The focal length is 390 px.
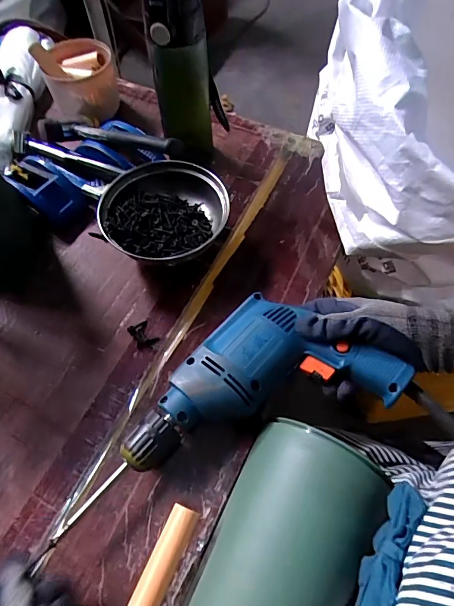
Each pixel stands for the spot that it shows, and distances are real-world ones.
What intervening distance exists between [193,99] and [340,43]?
0.19 meters

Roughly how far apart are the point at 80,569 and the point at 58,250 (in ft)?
1.20

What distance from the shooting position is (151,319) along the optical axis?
0.46 metres

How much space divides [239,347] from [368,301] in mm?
140

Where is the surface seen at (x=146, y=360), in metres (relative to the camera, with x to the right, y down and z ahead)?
(-0.089, 0.064, 0.440)

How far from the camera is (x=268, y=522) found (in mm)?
318

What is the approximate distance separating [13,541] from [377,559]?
0.31 m

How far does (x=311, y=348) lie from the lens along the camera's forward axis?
387 mm

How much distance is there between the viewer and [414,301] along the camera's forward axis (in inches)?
23.28

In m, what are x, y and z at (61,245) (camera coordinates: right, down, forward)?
(-0.223, -0.078, 0.531)

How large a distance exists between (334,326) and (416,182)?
15.8 centimetres

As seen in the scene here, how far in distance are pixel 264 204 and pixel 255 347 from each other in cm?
25.8

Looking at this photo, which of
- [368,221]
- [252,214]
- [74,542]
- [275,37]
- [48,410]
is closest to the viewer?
[74,542]

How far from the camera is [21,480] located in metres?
0.38

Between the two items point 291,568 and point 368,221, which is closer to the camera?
point 291,568

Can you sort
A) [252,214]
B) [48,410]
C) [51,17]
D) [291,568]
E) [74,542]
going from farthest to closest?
[51,17] > [252,214] > [48,410] > [74,542] > [291,568]

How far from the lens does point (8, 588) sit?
27.7 cm

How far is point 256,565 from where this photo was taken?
303 millimetres

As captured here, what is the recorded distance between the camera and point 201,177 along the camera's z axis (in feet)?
1.68

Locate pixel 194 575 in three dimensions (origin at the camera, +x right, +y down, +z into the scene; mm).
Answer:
(-28, 235, 341)

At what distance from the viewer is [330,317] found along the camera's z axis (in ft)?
1.24

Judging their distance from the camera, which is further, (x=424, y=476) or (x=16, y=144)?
(x=16, y=144)

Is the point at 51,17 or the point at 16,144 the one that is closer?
the point at 16,144
